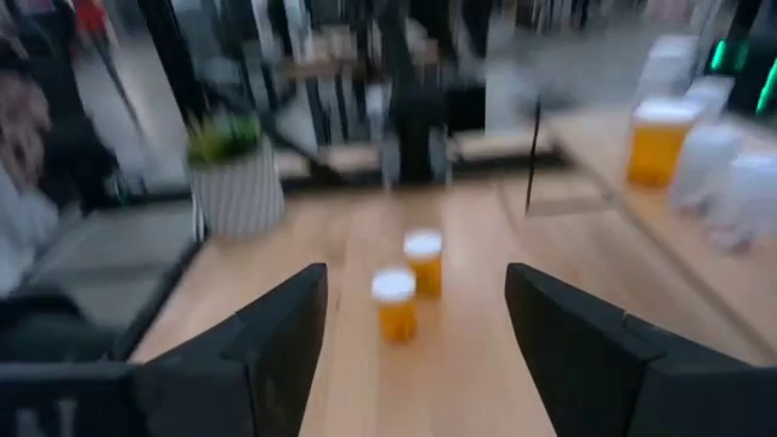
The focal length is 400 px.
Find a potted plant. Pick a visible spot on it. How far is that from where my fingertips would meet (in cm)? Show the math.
Where the fingertips would meet: pixel (427, 286), depth ≈ 10.9 cm
Potted plant: pixel (236, 183), depth ≈ 57.2 cm
Forward = object depth - fingertip depth = 57.2 - 10.9 = 46.3 cm
Right of the fingertips ≈ -23.3 cm
Down from the fingertips ≈ -7.0 cm
Total distance = sqrt(forward^2 + right^2 + down^2) = sqrt(46.3^2 + (-23.3)^2 + (-7.0)^2) = 52.3 cm
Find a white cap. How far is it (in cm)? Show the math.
Location: (392, 281)
Opposite edges: (372, 285), (414, 285)
Apparent size = 414 - 372 = 42 px
Actual size ≈ 4.3 cm
Distance from the camera = focal length * actual size / apparent size = 400 * 4.3 / 42 = 41.0 cm
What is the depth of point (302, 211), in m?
0.688
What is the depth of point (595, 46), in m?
3.331
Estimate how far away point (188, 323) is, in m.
0.477
